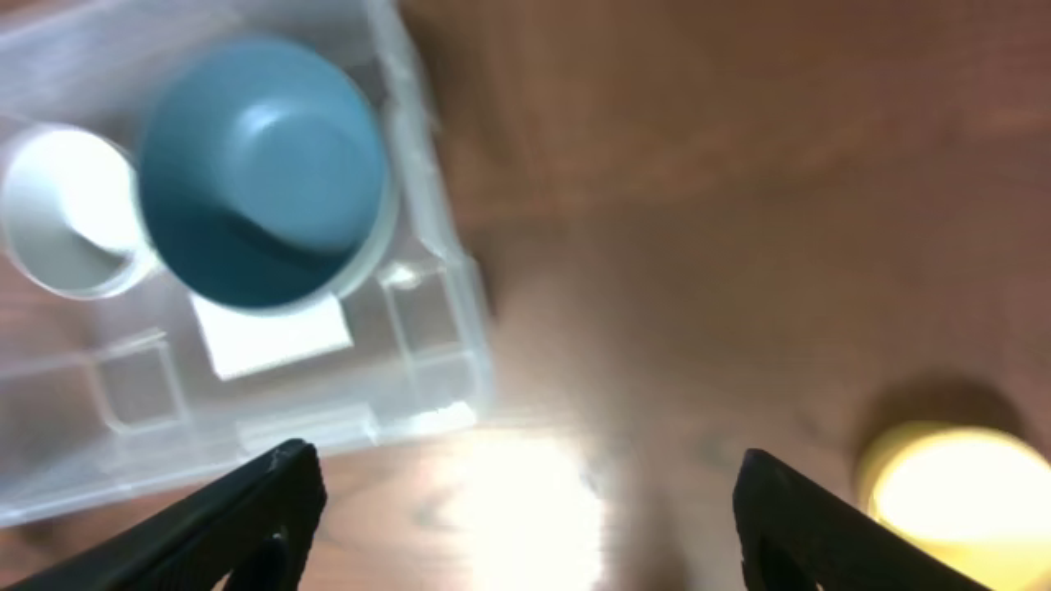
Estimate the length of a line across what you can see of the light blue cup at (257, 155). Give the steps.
Actual size ≈ 16.6 cm
Opposite edges: (233, 43), (290, 305)
Apparent size = √((290 - 233)² + (305 - 43)²) = 268 px
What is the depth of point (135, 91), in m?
0.360
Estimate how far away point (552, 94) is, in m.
0.393
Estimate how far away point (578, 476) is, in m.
0.423
